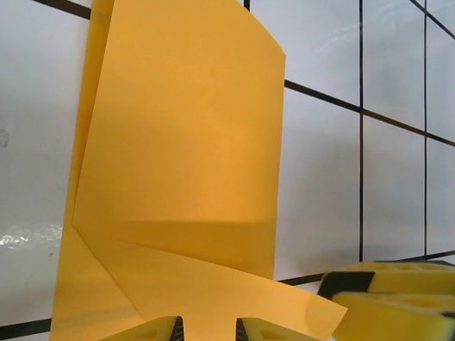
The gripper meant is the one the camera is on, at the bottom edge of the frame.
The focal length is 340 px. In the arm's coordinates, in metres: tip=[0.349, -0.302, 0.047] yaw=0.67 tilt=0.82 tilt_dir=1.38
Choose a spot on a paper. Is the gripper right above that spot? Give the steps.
Paper: pixel (181, 147)
Going straight down, the gripper lands at: (144, 306)
Error right in the picture ≈ 0.015 m
Error up in the picture ≈ 0.059 m
Picture right, in the arm's axes = (cos(yaw), sin(yaw)) = (cos(0.67), sin(0.67)) = (0.784, 0.621)
Picture up, in the arm's axes = (-sin(yaw), cos(yaw)) = (-0.621, 0.784)
Move = error right × picture right + error up × picture up = 0.015 × (0.784, 0.621) + 0.059 × (-0.621, 0.784) = (-0.025, 0.056) m
Target = tip + move = (0.349, -0.302) + (-0.025, 0.056) = (0.324, -0.246) m
Length of the move = √((-0.025)² + 0.056²) = 0.061 m
Lined up (within 0.02 m)? 0.061 ≥ 0.02, so no
